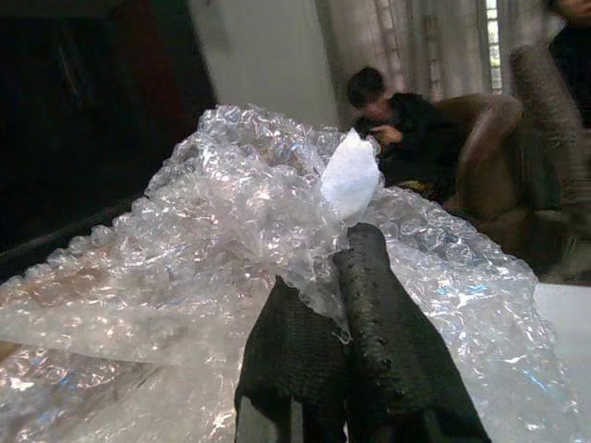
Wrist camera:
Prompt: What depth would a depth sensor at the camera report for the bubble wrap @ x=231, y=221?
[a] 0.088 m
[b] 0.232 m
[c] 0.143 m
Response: [a]

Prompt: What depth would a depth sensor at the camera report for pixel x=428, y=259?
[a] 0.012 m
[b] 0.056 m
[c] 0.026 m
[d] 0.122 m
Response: [d]

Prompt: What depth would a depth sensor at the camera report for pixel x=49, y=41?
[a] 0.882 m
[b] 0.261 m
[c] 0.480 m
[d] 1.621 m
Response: [a]

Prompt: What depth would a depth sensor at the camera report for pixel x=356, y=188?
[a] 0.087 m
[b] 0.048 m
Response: [a]

